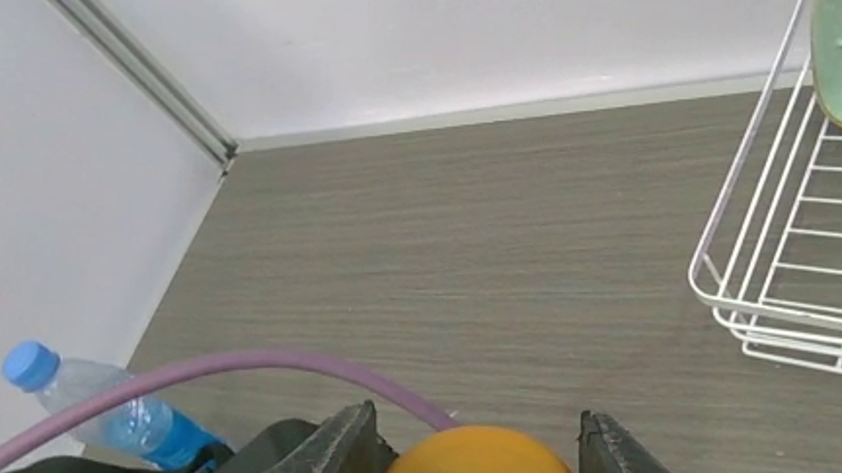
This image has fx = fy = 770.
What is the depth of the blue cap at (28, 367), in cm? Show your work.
True size ≈ 3.4 cm
Opposite edges: (16, 386), (44, 344)
Apparent size = √((44 − 16)² + (386 − 344)²) = 50 px
Distance = focal length × true size ÷ apparent size = 770 × 3.4 ÷ 50 = 52.4 cm
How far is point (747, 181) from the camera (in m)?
0.610
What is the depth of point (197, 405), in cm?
74.9
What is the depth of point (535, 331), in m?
0.624
